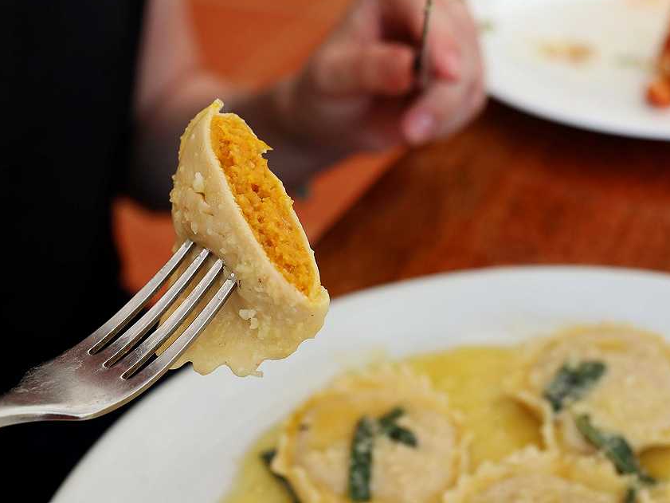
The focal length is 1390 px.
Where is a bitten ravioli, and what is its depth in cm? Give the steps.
Location: (246, 245)
Edge pixels: (209, 105), (272, 359)
Size in the image = √((272 - 209)² + (359 - 105)²) = 262 px
Physical size ≈ 6.5 cm
Distance from the camera = focal length × physical size / size in the image = 1390 × 6.5 / 262 = 34.5 cm
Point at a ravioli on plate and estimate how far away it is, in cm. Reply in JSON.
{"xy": [606, 388], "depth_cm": 42.0}
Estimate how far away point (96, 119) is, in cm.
54.7
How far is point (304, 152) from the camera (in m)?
0.551
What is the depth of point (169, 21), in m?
0.612
